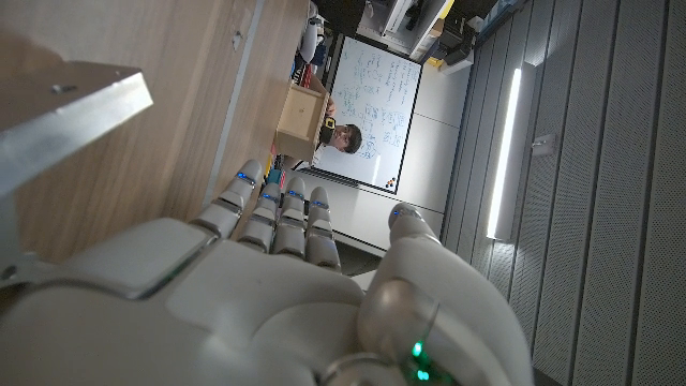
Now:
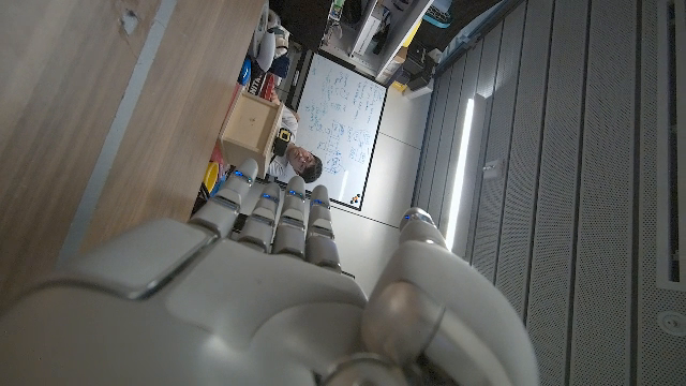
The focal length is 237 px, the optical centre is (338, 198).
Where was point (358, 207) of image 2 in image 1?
[394, 191]
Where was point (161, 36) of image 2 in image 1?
[250, 48]
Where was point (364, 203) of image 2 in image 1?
[400, 186]
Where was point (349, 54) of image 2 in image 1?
[381, 33]
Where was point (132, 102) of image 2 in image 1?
[233, 106]
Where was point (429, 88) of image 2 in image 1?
[468, 61]
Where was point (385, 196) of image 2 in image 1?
[421, 179]
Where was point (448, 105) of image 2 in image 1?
[490, 78]
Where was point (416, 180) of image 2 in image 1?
[454, 161]
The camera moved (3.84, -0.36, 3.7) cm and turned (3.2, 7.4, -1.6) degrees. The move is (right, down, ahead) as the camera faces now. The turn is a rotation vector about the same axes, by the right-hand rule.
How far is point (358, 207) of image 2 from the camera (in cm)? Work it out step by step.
Same point in image 1: (394, 191)
Lens distortion: small
Without the rotation = (394, 191) rotated by (-3.2, -7.4, 1.6) degrees = (362, 205)
Disparity in x = 362 - 358 = 4 px, too small to triangulate
Estimated depth ~ 210.7 cm
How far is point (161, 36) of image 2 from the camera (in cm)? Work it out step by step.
Same point in image 1: (250, 48)
Lens distortion: small, but non-square pixels can throw off triangulation
Estimated depth ~ 22.4 cm
